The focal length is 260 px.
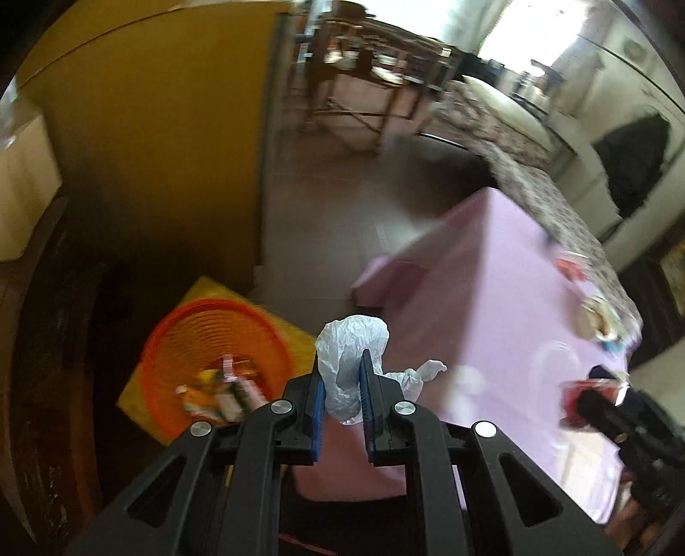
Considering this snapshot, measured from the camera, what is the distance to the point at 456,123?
1.16 metres

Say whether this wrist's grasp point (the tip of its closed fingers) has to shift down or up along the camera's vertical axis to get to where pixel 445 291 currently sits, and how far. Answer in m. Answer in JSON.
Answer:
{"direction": "up", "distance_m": 0.034}

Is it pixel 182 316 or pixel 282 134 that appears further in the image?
pixel 282 134

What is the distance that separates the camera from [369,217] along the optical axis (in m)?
1.00

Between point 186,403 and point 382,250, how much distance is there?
778 millimetres

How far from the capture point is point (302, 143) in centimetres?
117.2

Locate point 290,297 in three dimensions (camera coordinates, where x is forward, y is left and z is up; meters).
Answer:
(0.749, 0.152, -0.020)

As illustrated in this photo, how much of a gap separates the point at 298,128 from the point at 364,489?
1540 millimetres

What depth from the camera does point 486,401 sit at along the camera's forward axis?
18.9 centimetres

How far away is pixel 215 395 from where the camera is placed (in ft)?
1.23

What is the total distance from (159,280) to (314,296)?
468mm

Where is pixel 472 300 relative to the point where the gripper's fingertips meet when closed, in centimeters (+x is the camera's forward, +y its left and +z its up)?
(12.1, -13.5, 2.5)

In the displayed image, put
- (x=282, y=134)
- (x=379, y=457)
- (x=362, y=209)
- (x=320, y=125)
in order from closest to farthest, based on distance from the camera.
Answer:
(x=379, y=457)
(x=362, y=209)
(x=282, y=134)
(x=320, y=125)

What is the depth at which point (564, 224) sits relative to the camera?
0.99 metres

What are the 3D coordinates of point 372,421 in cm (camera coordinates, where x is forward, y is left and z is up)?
(7.1, -0.9, -3.9)

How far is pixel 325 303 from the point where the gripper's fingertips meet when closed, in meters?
0.64

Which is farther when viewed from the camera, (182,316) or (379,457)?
(182,316)

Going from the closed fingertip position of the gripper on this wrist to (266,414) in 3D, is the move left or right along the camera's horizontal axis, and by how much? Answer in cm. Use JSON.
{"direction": "left", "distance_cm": 2.3}

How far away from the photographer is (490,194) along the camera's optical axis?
39.2cm

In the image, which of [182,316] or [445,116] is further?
[445,116]

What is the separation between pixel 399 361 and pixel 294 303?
43.2 cm

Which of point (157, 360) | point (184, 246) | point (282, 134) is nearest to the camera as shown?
point (157, 360)

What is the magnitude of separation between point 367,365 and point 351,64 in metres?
1.32

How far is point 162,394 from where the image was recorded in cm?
28.9

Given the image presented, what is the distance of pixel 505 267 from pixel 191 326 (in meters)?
0.44

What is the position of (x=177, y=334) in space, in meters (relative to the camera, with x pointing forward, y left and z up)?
(0.325, 0.242, -0.064)

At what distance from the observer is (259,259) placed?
630 mm
